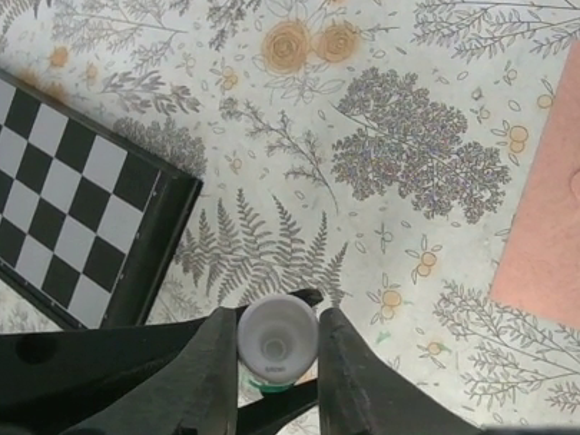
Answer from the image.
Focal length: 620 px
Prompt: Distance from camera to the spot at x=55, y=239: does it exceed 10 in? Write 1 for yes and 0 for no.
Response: 1

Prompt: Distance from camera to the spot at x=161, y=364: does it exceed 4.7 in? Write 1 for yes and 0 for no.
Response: 1

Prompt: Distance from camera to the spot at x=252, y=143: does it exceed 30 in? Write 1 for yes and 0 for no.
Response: 0

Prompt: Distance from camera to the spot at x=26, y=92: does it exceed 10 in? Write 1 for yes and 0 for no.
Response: 1

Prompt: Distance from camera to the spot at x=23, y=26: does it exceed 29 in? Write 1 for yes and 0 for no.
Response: 0

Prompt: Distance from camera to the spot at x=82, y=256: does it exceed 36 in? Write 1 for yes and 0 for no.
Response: 0

